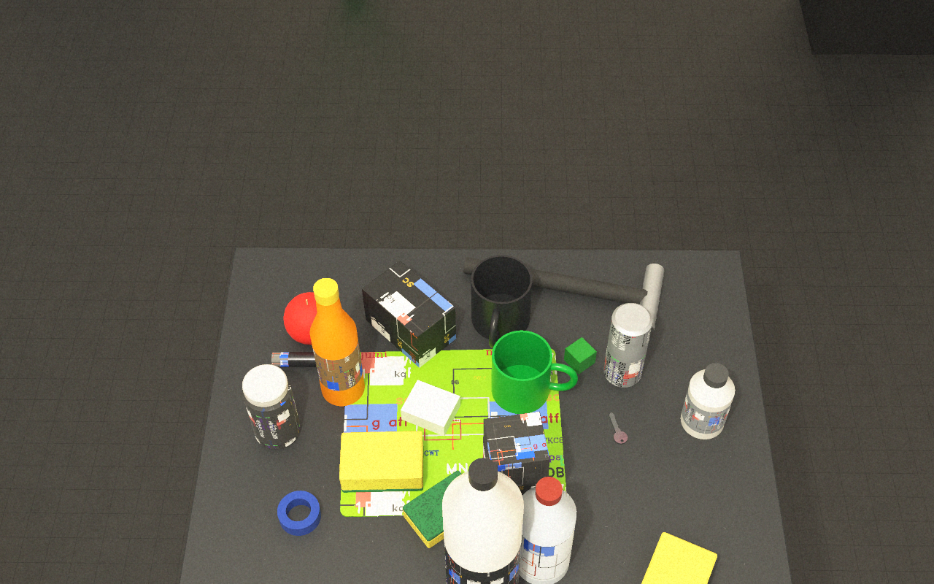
the bottle seen at <546, 532> range from camera:
134 centimetres
distance camera to the block seen at <580, 355>:
161 centimetres
width of the roll of tape seen at <305, 523> in scene:
5 centimetres
the jar seen at <271, 406> real width:
6 centimetres
camera range to the jar seen at <271, 406>:
148 centimetres
